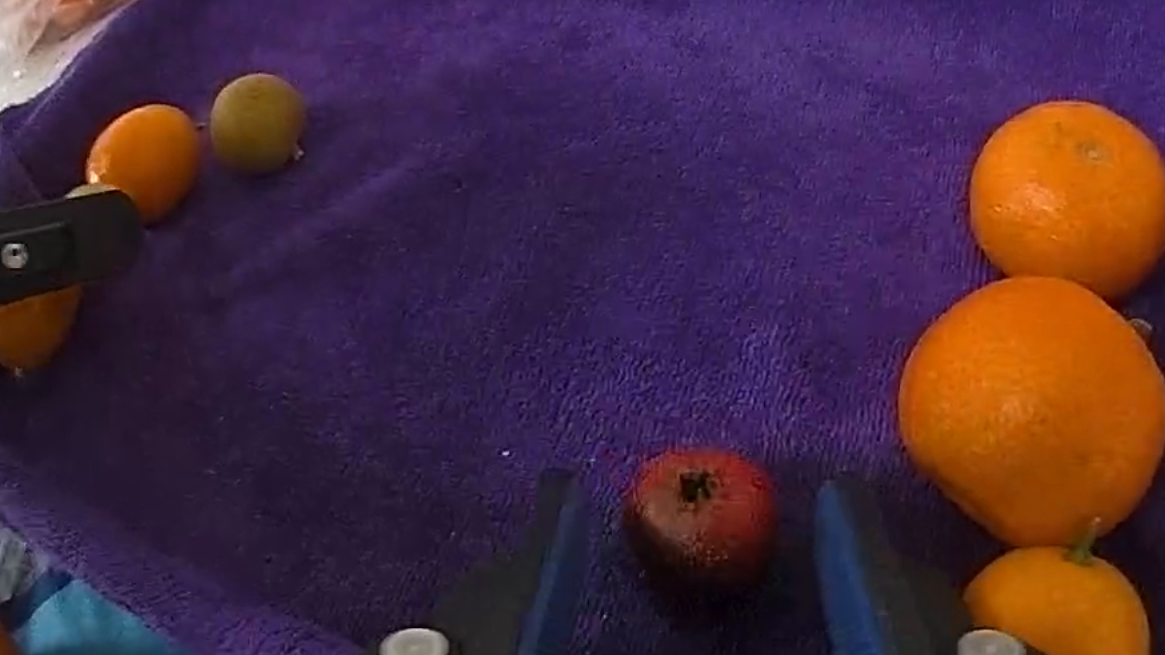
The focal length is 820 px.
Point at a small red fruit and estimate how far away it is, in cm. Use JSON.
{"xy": [700, 526], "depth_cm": 11.5}
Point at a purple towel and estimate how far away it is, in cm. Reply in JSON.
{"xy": [620, 126], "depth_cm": 19.0}
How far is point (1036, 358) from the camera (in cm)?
10.3
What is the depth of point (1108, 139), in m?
0.134
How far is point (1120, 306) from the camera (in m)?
0.144
